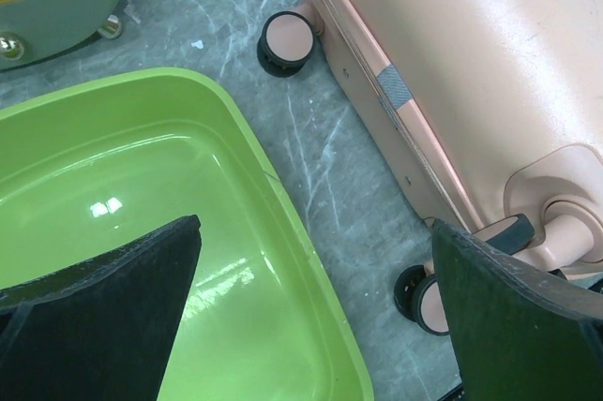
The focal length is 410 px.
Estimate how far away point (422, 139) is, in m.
0.30
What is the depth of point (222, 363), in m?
0.36
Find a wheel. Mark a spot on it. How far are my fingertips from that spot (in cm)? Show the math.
Where the fingertips would meet: at (313, 226), depth ≈ 14.9 cm
Wheel: at (285, 44), depth ≈ 39.8 cm
Forward = object depth - fingertip depth = 39.8 - 14.9 = 24.9 cm
Right of the fingertips ≈ -3.8 cm
Down from the fingertips ≈ -15.0 cm
Distance = √(forward² + right² + down²) = √(24.9² + (-3.8)² + (-15.0)²) = 29.3 cm
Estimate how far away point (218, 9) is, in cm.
45.2
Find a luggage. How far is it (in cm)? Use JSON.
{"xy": [22, 2], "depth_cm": 32.0}
